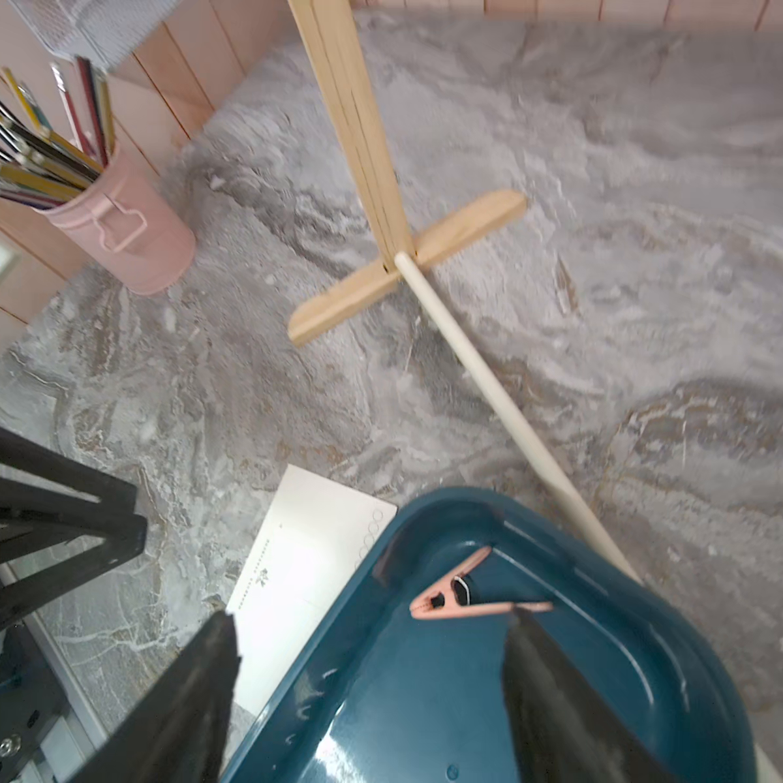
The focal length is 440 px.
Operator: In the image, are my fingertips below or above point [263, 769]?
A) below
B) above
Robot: B)
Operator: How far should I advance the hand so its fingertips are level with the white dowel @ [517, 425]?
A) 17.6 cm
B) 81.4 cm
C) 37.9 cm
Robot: A)
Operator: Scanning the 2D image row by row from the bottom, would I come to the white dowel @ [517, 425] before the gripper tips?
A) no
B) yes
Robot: A)
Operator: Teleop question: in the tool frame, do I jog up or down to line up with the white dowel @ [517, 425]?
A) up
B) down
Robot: B)
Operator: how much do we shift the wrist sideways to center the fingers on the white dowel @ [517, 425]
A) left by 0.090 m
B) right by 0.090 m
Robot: B)
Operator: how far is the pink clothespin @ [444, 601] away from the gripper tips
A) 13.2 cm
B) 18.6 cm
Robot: B)
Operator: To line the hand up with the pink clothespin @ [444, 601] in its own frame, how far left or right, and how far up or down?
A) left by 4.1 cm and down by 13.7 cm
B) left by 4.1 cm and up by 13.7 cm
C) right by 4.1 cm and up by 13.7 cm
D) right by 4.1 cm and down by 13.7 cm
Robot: D)
